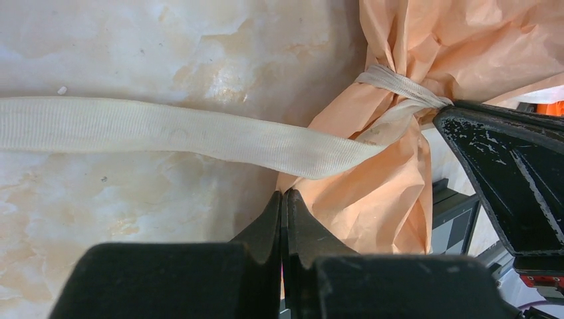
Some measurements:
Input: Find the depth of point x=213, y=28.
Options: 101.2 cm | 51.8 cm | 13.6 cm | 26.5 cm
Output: 13.6 cm
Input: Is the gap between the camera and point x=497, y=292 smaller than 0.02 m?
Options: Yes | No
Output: No
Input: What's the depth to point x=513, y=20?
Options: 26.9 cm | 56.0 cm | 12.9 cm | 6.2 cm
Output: 12.9 cm
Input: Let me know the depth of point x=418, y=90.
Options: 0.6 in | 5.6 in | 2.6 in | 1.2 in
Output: 5.6 in
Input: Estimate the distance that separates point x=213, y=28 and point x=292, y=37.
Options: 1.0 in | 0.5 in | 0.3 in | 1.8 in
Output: 1.8 in
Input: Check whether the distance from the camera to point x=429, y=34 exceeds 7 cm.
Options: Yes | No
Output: Yes
